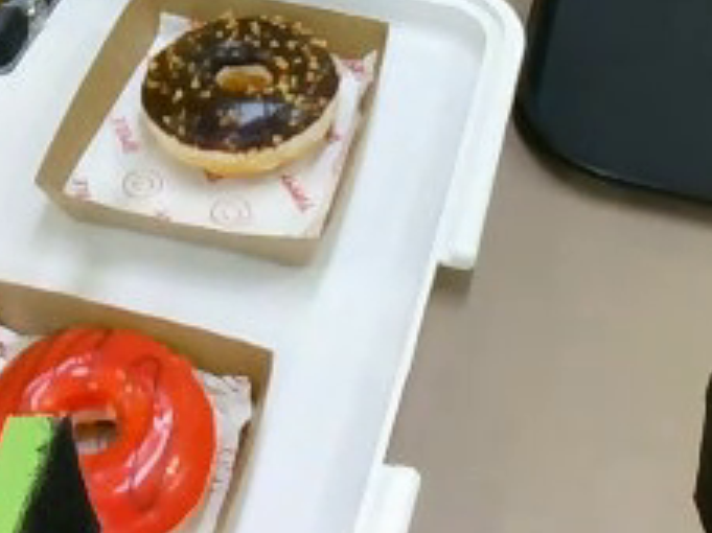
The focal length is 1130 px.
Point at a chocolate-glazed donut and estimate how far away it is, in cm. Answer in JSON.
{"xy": [246, 89], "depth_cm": 53.2}
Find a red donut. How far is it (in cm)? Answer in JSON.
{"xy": [111, 377], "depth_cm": 40.4}
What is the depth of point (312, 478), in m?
0.425
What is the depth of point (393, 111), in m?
0.553
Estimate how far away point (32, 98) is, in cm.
55.8
